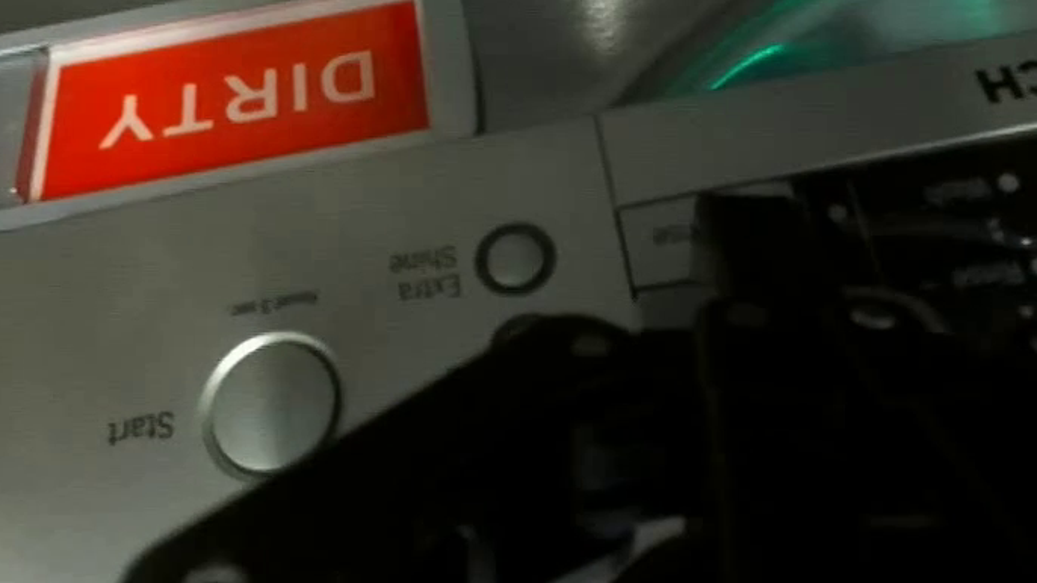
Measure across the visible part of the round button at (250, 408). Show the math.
Physical size ≈ 2.3 cm
Edge pixels: (201, 425), (337, 380)
Size in pixels = √((337 − 201)² + (425 − 380)²) = 143 px
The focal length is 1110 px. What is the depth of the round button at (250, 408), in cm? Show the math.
Depth = focal length × physical size ÷ size in pixels = 1110 × 2.3 ÷ 143 = 17.9 cm
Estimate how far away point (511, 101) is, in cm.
22.0
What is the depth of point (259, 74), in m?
0.22
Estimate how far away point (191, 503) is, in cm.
16.8
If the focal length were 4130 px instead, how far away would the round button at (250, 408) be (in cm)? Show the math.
Depth = focal length × physical size ÷ size in pixels = 4130 × 2.3 ÷ 143 = 66.4 cm
